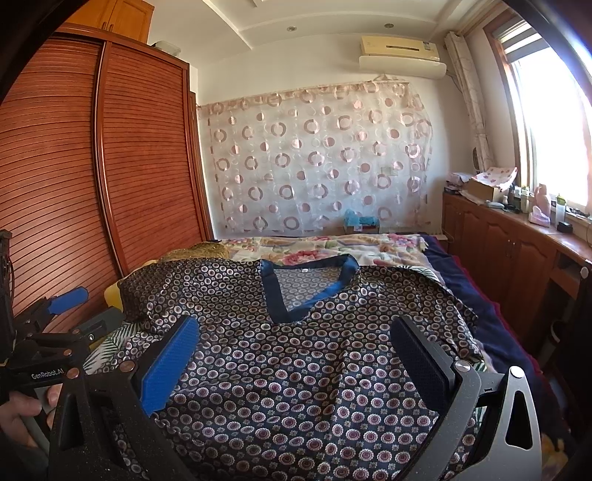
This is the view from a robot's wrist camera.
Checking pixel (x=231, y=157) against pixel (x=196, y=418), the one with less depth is pixel (x=196, y=418).
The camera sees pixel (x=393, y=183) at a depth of 195.7 cm.
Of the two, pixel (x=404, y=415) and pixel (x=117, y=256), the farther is pixel (x=117, y=256).
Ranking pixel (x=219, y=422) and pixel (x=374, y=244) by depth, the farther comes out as pixel (x=374, y=244).
